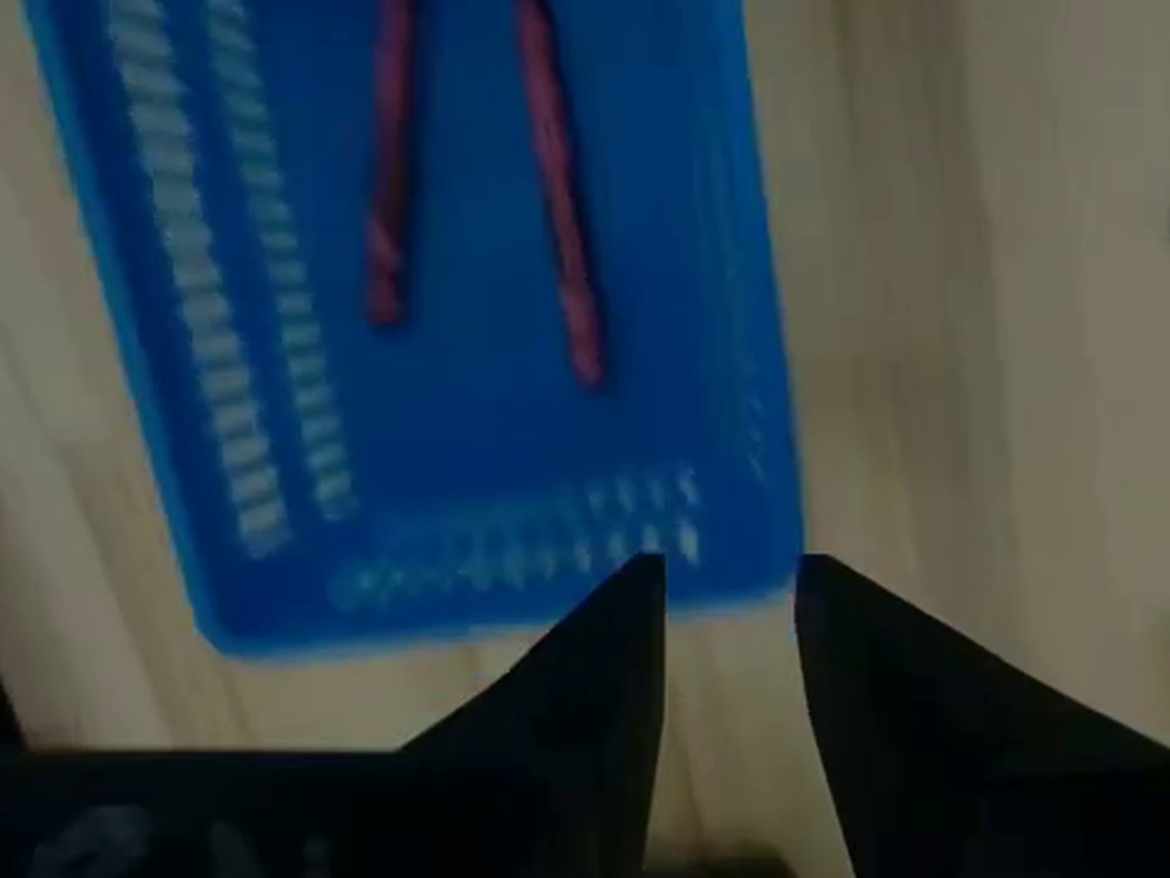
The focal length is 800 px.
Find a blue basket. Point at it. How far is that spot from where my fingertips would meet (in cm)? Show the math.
Where the fingertips would meet: pixel (747, 592), depth ≈ 11.0 cm
Blue basket: pixel (411, 490), depth ≈ 19.4 cm
Forward = object depth - fingertip depth = 19.4 - 11.0 = 8.4 cm
Right of the fingertips ≈ -7.4 cm
Down from the fingertips ≈ -1.0 cm
Total distance = √(forward² + right² + down²) = √(8.4² + (-7.4)² + (-1.0)²) = 11.2 cm
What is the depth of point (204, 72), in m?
0.155
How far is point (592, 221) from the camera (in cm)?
18.2
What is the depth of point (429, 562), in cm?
16.5
